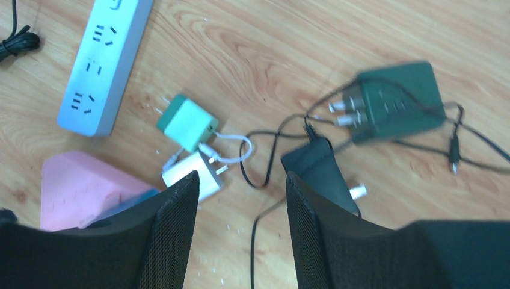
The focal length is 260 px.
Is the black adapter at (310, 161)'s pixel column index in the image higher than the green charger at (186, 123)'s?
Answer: yes
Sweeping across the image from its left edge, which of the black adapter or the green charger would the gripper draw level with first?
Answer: the green charger
